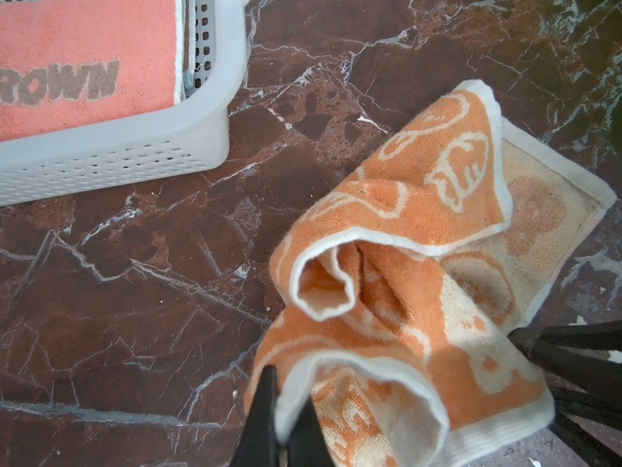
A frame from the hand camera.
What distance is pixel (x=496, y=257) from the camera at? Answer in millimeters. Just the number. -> 190
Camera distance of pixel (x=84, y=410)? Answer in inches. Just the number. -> 6.9
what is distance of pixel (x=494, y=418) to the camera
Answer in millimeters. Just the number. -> 144
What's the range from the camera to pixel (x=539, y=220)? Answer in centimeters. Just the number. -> 20.6
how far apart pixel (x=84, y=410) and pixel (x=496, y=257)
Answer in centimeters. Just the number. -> 30.8
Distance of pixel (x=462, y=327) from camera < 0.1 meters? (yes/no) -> no
